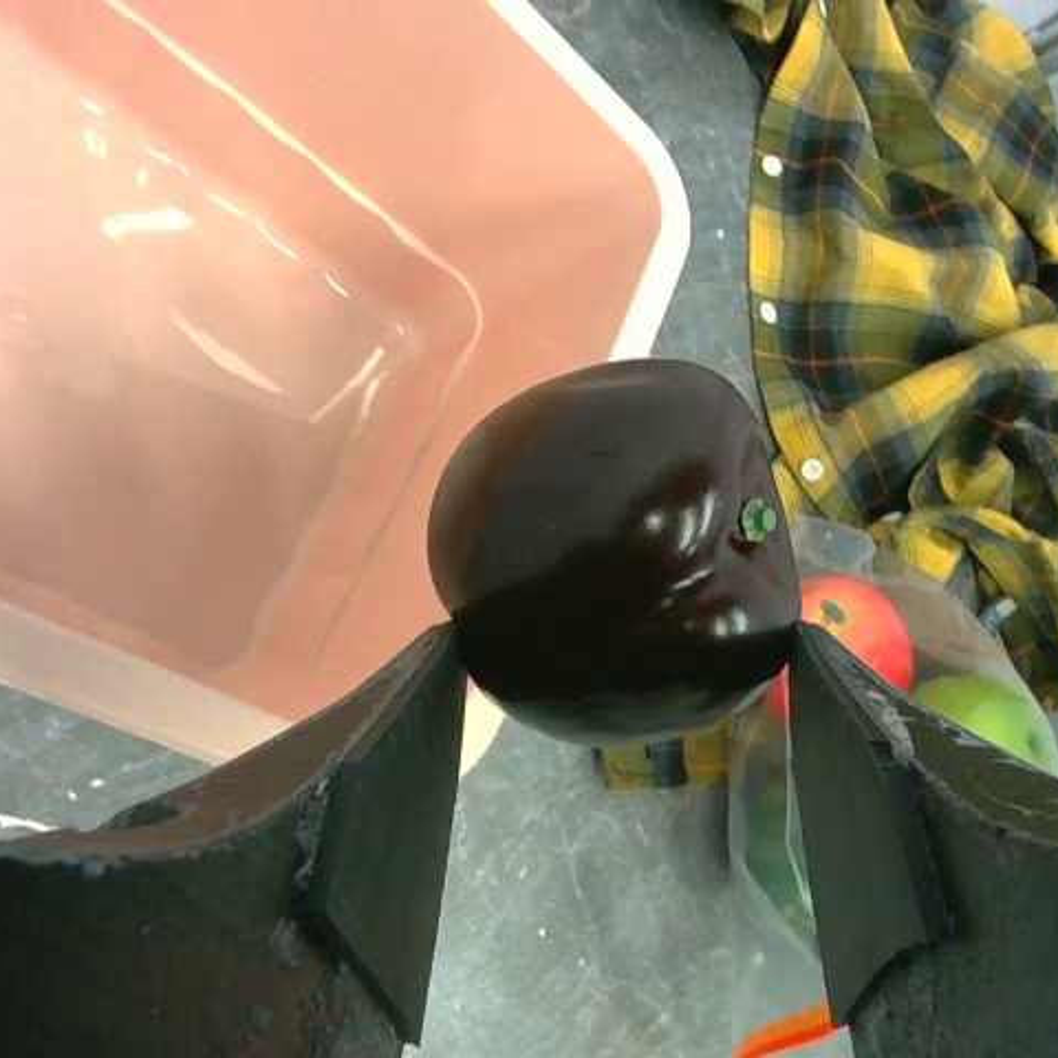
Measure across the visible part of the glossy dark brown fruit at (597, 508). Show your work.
True size ≈ 5.9 cm
Opposite edges: (562, 374), (659, 738)
Size in the image = √((659 − 562)² + (738 − 374)²) = 377 px
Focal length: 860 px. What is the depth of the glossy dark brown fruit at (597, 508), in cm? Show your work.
Distance = focal length × true size ÷ size in the image = 860 × 5.9 ÷ 377 = 13.5 cm
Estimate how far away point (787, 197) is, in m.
0.538
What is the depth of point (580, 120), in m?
0.259
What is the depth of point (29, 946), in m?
0.045
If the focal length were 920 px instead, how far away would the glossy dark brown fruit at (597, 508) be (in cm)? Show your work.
Distance = focal length × true size ÷ size in the image = 920 × 5.9 ÷ 377 = 14.4 cm
